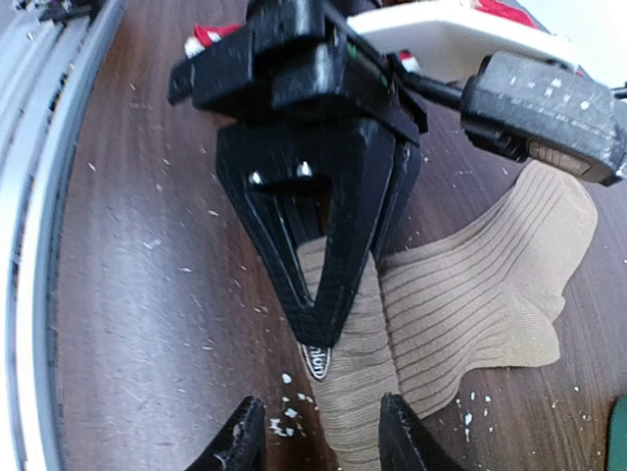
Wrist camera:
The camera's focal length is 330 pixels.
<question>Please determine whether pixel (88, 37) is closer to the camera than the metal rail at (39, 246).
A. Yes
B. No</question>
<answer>B</answer>
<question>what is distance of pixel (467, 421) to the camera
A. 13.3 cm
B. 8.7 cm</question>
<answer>A</answer>
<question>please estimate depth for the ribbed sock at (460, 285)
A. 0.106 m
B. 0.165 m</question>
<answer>B</answer>
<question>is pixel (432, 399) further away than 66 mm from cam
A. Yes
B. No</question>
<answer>A</answer>
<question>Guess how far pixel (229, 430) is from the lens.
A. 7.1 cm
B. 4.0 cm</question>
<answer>A</answer>
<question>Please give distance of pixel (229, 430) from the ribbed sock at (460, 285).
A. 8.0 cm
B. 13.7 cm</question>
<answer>B</answer>
